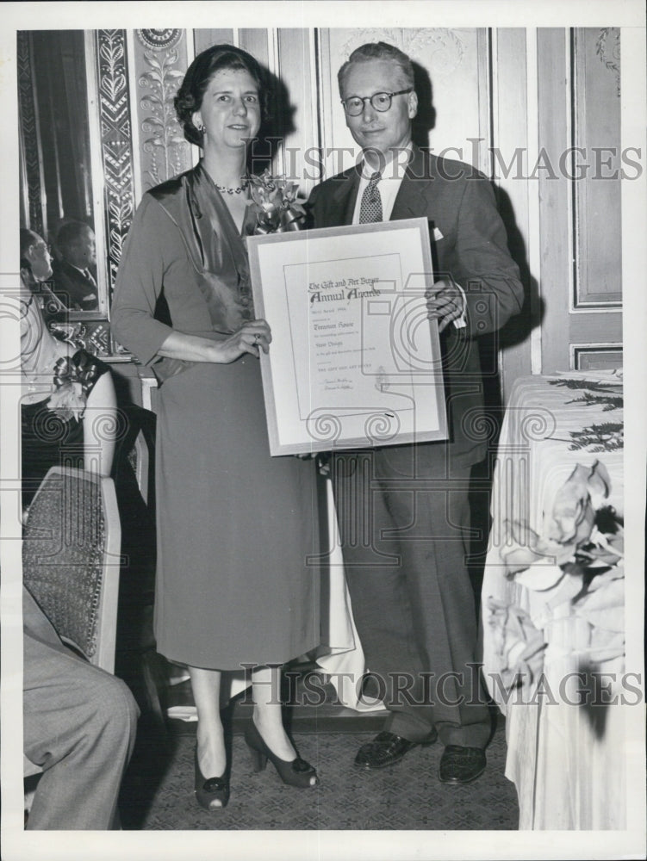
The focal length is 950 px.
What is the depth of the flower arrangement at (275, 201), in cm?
213.5
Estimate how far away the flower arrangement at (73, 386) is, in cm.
221.1
